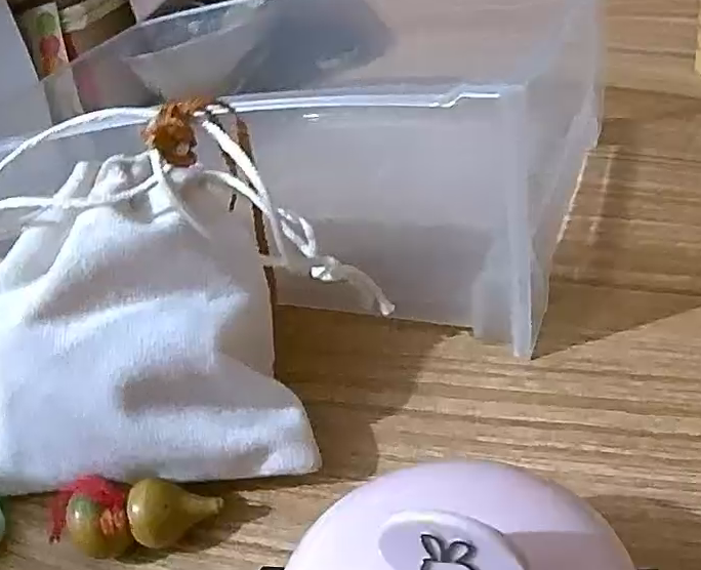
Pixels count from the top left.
Q1. Of the spot at pixel <259, 441> and the spot at pixel <338, 272>, which has the smaller depth?
A1. The spot at pixel <259, 441>, I think.

Q2. Of the spot at pixel <551, 561> and the spot at pixel <623, 193>, which has the smaller depth?
A2. The spot at pixel <551, 561>, I think.

Q3. Of the spot at pixel <63, 176> and the spot at pixel <161, 209>, which has the smaller depth?
A3. The spot at pixel <161, 209>, I think.

